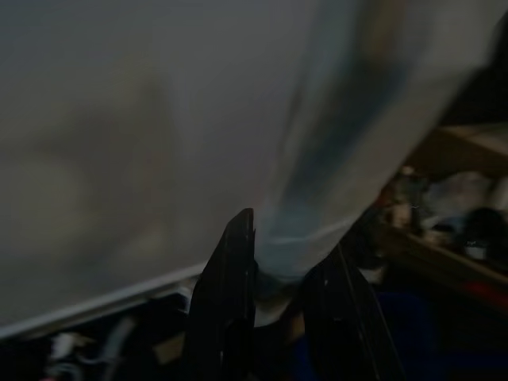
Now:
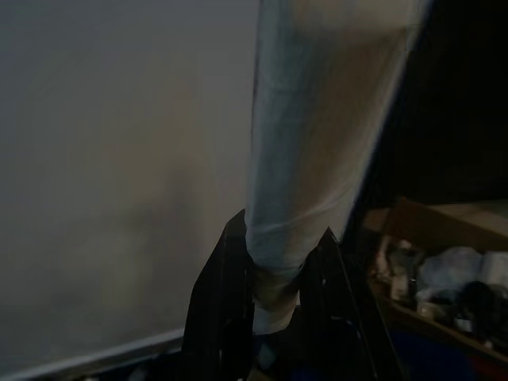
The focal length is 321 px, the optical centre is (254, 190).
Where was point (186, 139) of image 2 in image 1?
out of view
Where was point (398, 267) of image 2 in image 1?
[400, 194]
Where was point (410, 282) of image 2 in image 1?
[413, 210]
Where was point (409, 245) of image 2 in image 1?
[411, 171]
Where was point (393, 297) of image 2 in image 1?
[396, 226]
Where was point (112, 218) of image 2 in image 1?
[95, 135]
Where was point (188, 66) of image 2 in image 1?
out of view
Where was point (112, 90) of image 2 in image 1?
out of view
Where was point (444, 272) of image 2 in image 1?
[450, 199]
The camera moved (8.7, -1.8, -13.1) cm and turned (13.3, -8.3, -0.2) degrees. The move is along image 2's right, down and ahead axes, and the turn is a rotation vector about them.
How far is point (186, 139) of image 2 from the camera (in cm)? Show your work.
In image 1: out of view, so can't triangulate
Depth by eye ≈ 31.3 cm
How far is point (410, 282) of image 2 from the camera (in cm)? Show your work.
In image 1: (413, 210)
Lens distortion: small
Corrected for the turn = (413, 210) rotated by (-13.3, 8.3, 0.2) degrees = (485, 294)
Shift in x = 485 - 410 = 75 px
Pixels from centre = 485 - 254 = 231 px
Depth = (focal length * move right - pixels from centre * move ahead) / shift = (321 * 8.7 - 231 * (-13.1)) / 75 = (2792.7 - (-3026.1)) / 75 = 5818.8 / 75 = 77.6 cm
